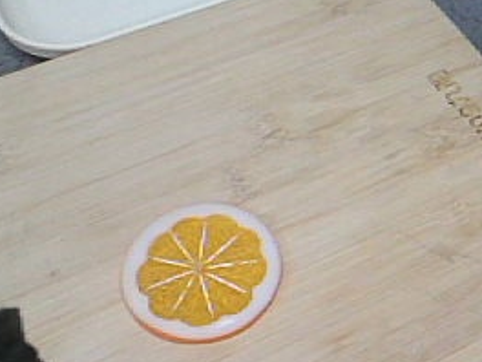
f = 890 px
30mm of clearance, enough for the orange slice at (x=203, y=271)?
No.
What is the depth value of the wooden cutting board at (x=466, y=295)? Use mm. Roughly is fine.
Close to 328mm.
